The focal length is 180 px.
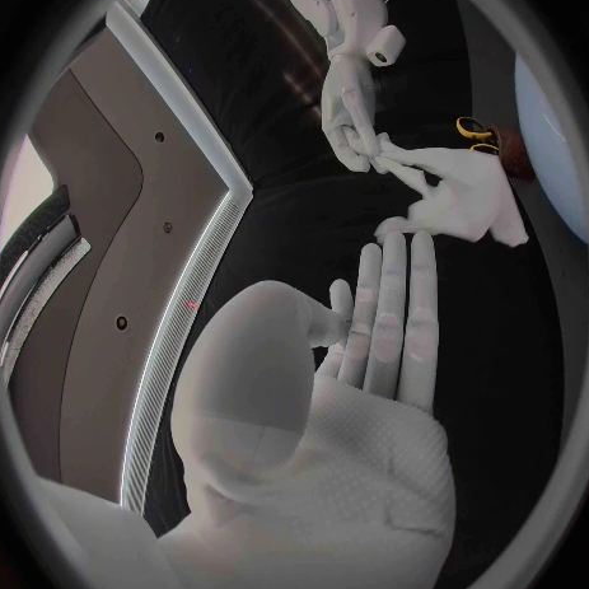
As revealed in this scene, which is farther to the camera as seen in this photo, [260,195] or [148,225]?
[260,195]

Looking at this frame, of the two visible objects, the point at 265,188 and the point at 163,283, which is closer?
the point at 163,283

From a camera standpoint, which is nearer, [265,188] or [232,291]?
[232,291]

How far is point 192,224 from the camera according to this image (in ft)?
3.609

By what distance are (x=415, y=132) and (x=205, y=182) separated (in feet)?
4.845

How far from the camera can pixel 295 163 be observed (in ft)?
3.963

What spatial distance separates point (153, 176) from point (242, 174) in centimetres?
77.6

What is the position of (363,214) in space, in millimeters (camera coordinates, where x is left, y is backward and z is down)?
(-331, -762, -312)

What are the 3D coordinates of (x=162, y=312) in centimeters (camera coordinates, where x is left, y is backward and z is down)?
(89.6, -96.6, 9.3)

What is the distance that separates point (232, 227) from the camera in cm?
136.9

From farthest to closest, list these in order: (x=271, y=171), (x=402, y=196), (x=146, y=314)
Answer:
1. (x=271, y=171)
2. (x=146, y=314)
3. (x=402, y=196)

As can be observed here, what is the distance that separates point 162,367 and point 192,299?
1.491 feet

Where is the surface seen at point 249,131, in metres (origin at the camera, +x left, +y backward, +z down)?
(0.357, -1.121, -1.040)

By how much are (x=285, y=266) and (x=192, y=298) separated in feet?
2.484

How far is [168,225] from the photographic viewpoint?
0.959 m

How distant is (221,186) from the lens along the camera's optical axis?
1.253 metres

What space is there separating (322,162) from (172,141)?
1.100m

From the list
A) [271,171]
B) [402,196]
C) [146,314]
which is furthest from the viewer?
[271,171]

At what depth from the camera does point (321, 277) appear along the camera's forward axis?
0.748 m

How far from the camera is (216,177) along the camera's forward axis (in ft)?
3.957

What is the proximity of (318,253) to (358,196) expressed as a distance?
34.4 centimetres

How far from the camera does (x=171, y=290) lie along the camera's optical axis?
101.2cm

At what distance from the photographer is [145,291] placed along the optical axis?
0.871 m
